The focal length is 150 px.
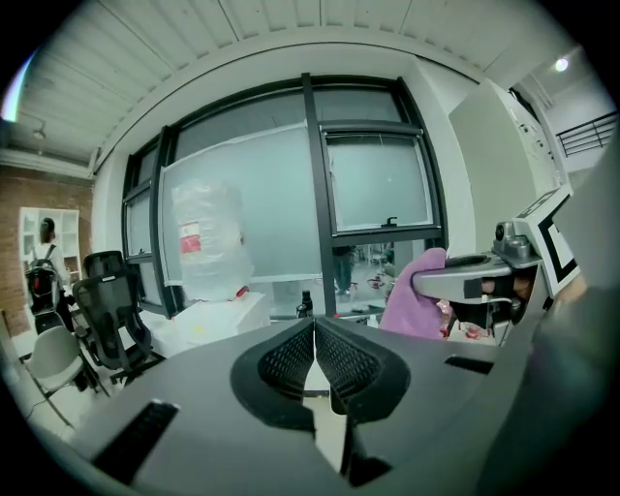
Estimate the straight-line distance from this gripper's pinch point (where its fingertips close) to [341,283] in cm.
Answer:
118.3

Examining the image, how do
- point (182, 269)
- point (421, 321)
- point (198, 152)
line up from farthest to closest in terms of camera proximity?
1. point (198, 152)
2. point (182, 269)
3. point (421, 321)

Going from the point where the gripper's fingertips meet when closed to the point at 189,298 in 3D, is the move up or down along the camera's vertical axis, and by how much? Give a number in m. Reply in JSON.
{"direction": "down", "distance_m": 0.139}

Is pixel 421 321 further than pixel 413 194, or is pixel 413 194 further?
pixel 413 194

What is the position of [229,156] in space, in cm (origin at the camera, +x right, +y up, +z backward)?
(-69.5, 77.0, -102.1)

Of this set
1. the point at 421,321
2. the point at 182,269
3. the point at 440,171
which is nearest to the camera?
the point at 421,321

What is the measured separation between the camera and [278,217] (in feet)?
3.37

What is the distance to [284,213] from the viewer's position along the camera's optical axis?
3.347 ft

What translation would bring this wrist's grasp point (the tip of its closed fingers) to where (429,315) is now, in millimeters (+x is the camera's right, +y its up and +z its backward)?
(119, -20, -14)

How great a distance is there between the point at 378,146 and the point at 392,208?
498 millimetres

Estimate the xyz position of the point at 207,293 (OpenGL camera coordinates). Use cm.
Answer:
(-36.4, -16.0, -43.9)

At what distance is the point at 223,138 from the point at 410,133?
5.301 ft

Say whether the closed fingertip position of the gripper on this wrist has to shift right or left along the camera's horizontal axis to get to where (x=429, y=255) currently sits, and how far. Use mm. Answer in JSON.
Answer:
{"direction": "right", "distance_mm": 132}

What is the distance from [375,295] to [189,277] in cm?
134.1

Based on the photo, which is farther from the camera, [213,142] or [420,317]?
[213,142]

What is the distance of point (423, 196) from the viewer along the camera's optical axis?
36.94 inches

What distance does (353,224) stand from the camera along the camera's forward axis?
0.98 metres

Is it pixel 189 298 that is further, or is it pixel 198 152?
pixel 198 152

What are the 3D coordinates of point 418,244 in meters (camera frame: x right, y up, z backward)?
(0.965, 0.027, -1.159)

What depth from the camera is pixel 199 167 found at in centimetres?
105.0

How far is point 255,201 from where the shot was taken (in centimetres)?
103.2

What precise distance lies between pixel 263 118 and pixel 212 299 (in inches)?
57.59

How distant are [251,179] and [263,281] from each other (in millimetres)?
791

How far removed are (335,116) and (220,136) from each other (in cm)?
106.3

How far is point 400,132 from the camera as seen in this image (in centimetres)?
85.6

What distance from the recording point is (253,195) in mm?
1029

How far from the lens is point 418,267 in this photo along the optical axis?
0.15 metres
